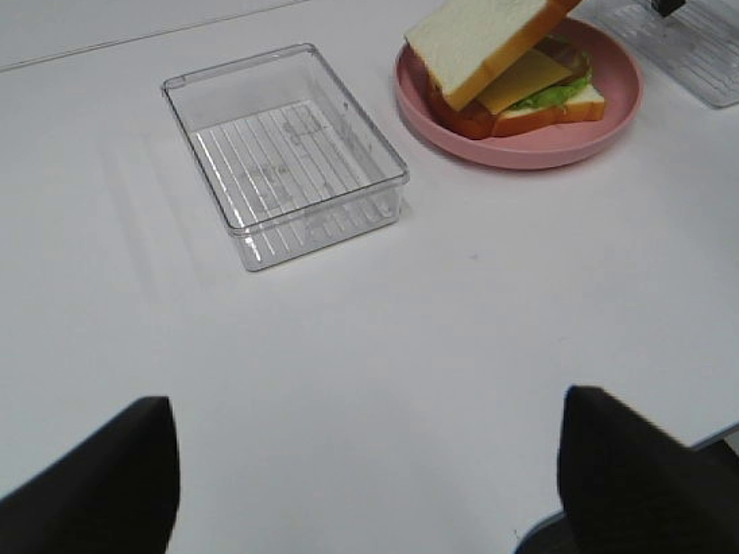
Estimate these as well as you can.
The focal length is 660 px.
Would the gripper still be short of the plate @ (527, 151) after advancing 30 centimetres in the direction it points?
A. No
B. Yes
B. Yes
Would the gripper have to move left or right to meet the plate @ (527, 151)?
A. right
B. left
A. right
